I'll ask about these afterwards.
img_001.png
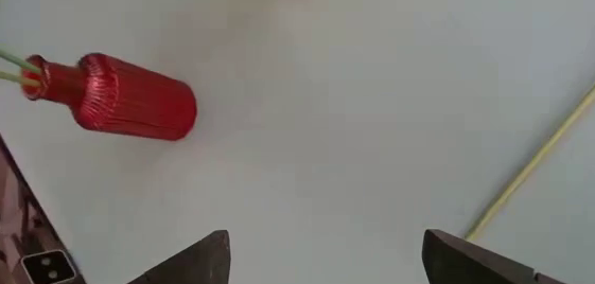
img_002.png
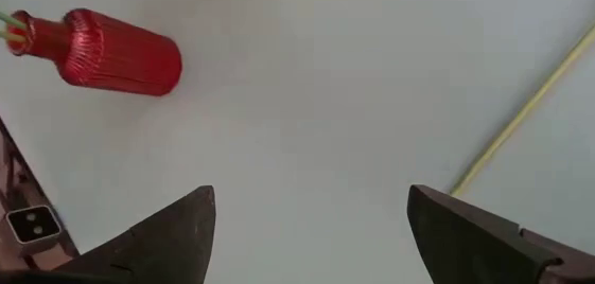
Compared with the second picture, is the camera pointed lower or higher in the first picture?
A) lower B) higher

B

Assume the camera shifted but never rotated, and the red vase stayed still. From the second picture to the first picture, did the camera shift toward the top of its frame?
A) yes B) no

A

